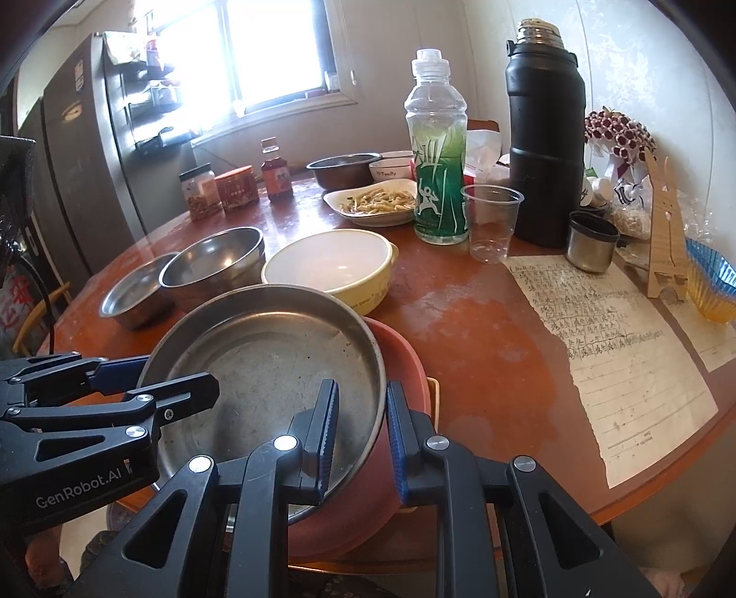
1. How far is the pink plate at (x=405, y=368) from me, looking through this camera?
Approximately 155 millimetres.
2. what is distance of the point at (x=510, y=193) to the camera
Approximately 253 millimetres.
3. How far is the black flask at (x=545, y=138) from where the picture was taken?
Approximately 217 millimetres.
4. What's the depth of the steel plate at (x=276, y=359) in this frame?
Approximately 155 millimetres.
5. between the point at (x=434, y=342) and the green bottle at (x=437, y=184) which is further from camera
The green bottle at (x=437, y=184).
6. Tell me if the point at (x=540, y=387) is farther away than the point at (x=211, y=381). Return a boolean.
True
